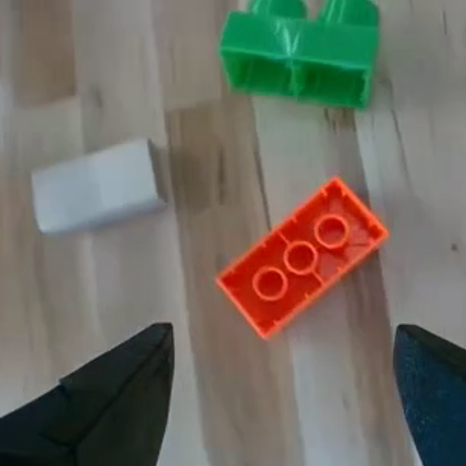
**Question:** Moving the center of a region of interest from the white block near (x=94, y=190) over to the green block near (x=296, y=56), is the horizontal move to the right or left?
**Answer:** Right

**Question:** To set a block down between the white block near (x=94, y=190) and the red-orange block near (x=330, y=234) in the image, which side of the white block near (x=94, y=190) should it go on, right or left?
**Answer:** Right

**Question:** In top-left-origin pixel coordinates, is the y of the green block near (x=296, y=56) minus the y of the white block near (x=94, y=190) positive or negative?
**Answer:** Negative

